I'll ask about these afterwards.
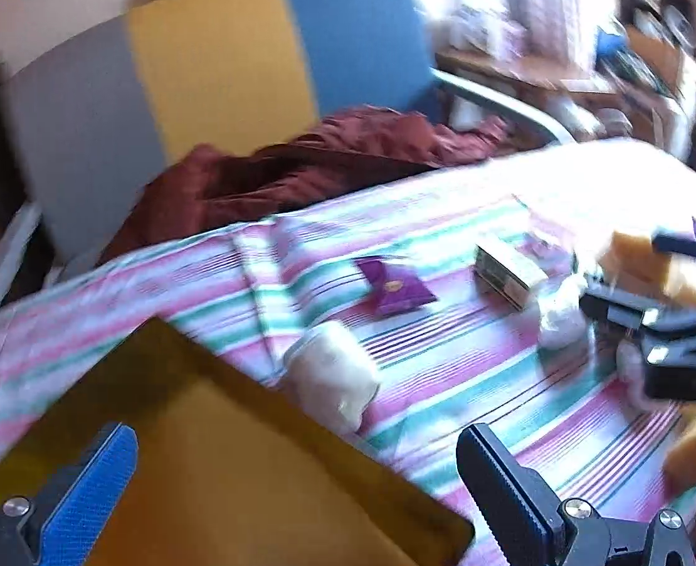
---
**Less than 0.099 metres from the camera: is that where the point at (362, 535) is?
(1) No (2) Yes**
(1)

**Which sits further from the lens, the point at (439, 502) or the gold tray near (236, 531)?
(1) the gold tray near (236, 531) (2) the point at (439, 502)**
(1)

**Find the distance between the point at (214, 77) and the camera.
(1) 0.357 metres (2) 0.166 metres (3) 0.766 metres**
(3)

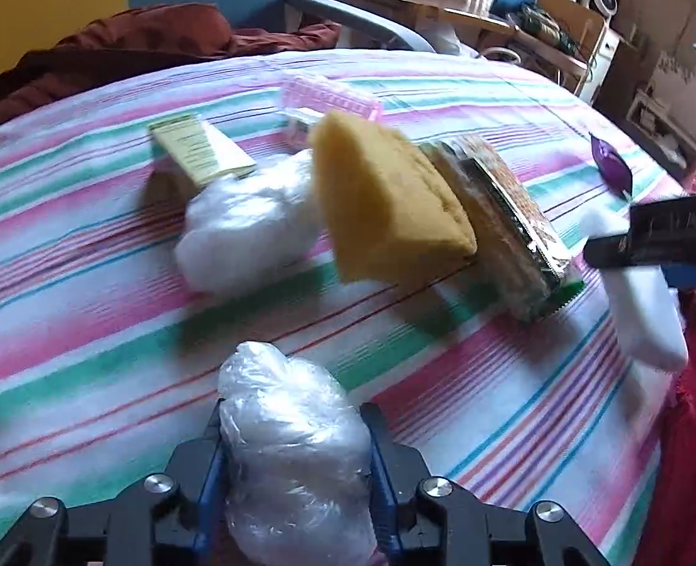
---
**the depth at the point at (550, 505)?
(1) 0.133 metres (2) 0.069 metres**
(2)

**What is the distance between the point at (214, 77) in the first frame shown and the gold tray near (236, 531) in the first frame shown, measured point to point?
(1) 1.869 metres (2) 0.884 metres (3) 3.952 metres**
(2)

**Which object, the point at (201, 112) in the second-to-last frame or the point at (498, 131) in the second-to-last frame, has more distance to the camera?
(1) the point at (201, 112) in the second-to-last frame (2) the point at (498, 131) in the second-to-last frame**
(1)

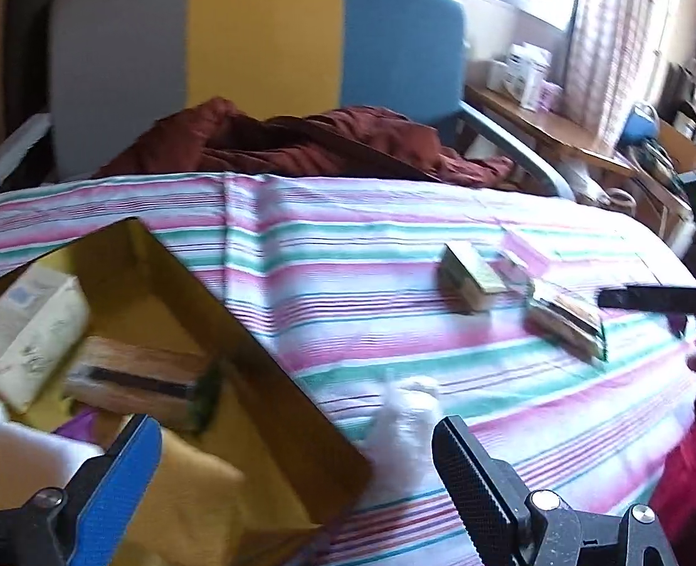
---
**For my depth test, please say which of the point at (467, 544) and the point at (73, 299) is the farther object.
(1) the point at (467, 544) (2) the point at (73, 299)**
(2)

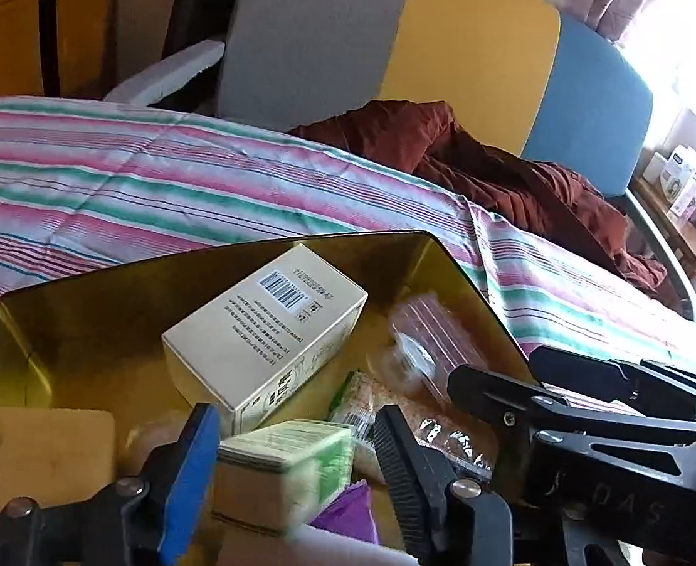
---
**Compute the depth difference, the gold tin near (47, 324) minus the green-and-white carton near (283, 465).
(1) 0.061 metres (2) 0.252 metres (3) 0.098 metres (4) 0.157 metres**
(1)

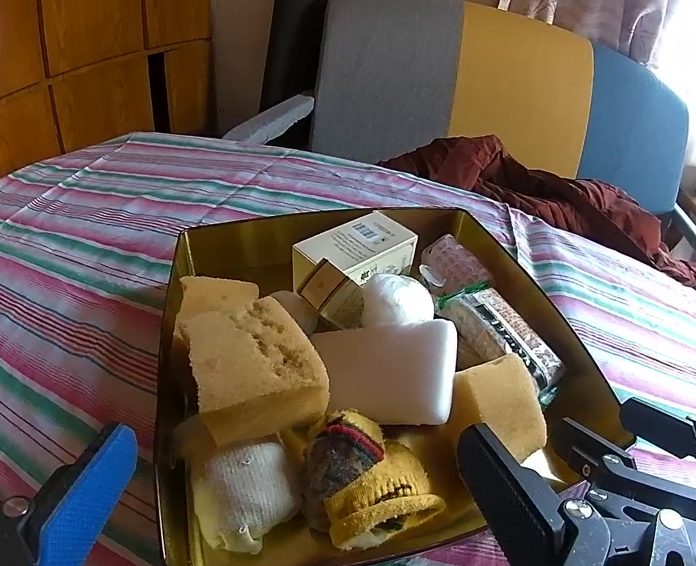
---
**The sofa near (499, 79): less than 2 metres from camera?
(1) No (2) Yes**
(2)

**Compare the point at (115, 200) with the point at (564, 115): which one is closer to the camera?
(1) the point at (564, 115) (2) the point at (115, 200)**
(2)

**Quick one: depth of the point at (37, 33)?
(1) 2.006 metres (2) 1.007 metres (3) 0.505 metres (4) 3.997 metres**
(3)

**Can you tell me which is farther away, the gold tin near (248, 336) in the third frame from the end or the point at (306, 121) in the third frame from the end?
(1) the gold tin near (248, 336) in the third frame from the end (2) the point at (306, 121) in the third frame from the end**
(2)

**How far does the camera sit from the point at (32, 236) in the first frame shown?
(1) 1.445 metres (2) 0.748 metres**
(2)

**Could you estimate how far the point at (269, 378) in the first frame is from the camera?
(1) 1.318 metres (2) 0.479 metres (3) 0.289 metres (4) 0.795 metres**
(3)

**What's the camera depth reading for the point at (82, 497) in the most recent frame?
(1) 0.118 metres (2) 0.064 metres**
(2)

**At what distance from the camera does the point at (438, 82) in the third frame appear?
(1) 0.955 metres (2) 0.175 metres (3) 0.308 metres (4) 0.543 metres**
(1)

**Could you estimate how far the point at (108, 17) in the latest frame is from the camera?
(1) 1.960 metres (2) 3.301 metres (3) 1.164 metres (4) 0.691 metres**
(4)

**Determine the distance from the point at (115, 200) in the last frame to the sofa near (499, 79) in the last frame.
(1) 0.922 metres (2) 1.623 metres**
(1)

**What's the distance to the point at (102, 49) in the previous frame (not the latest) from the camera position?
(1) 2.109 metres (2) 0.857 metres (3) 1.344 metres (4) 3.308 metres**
(2)

